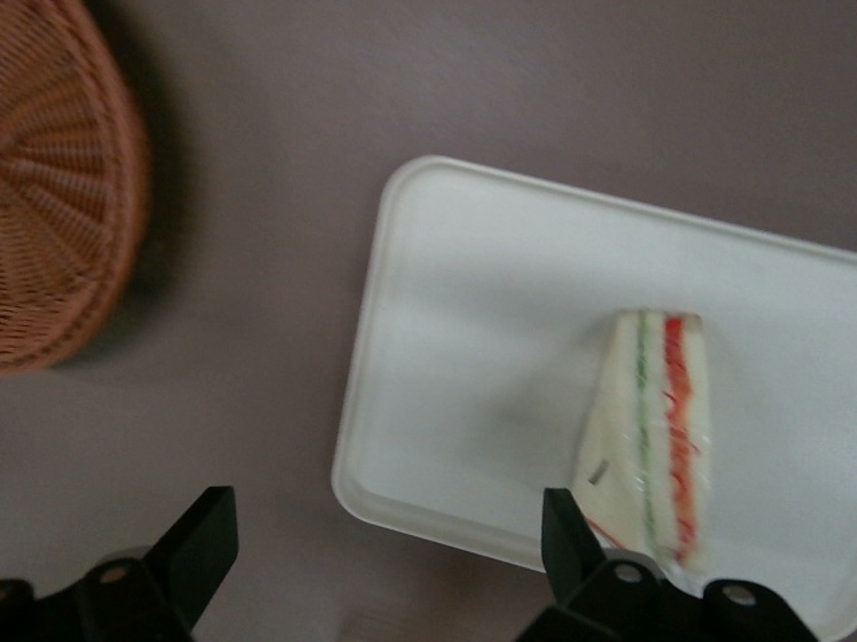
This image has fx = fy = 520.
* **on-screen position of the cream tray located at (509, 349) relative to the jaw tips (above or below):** above
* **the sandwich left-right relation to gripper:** right
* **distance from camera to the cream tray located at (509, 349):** 34cm
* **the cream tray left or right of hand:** right
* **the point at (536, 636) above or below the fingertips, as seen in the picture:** below
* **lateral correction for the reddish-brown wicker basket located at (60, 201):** 24cm to the left
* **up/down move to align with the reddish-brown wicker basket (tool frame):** 11cm up
